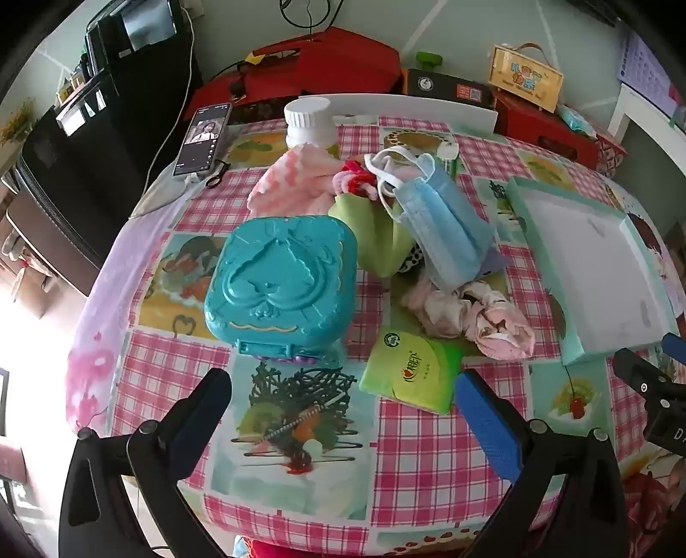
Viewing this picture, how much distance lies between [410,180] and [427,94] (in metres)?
0.373

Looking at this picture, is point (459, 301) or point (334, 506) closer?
point (334, 506)

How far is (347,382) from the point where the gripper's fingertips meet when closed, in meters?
0.057

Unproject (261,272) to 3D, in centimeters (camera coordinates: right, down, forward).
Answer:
(-4.0, -1.1, 12.7)

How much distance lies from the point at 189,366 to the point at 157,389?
0.136 feet

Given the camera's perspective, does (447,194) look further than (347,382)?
No

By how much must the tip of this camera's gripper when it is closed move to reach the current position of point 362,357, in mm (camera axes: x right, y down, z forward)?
(16, 11, 58)

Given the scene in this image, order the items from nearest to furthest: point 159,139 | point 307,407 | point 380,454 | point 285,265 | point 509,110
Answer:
1. point 285,265
2. point 380,454
3. point 307,407
4. point 509,110
5. point 159,139

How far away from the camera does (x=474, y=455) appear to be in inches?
5.56

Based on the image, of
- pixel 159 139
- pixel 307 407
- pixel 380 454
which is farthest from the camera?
pixel 159 139

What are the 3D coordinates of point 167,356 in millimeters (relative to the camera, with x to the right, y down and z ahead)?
(-153, 54, 192)

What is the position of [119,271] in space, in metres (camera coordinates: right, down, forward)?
(-0.277, -0.030, 0.240)

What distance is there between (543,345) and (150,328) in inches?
14.20

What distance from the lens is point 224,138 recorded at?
0.377 m

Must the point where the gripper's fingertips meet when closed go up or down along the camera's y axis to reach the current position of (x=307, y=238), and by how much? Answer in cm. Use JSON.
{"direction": "up", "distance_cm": 6.5}

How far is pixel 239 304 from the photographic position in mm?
121

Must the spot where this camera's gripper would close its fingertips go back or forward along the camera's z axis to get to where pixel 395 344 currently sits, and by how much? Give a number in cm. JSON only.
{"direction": "forward", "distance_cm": 3.8}

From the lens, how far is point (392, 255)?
18.2 centimetres

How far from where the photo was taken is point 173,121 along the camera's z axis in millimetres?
417

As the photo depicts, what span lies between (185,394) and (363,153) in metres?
0.347

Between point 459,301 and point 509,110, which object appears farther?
point 509,110

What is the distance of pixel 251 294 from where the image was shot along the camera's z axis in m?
0.120

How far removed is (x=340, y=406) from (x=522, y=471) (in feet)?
0.460

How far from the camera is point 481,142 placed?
33.5 centimetres

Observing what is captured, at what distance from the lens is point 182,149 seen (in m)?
0.324

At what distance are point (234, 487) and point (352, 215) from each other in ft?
0.697

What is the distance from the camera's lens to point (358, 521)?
123 mm
